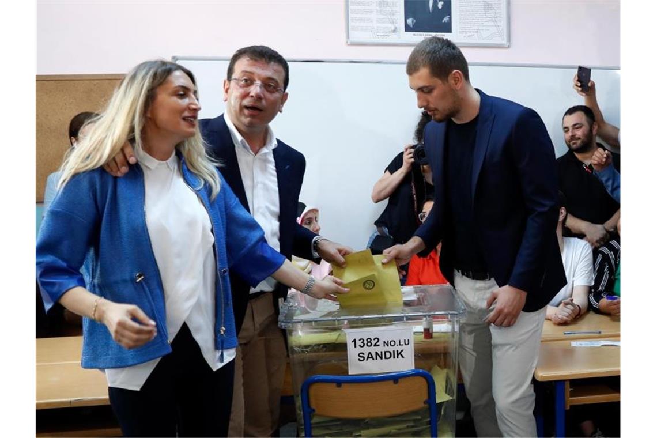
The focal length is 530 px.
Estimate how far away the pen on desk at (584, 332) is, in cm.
227.1
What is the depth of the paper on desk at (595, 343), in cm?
211.7
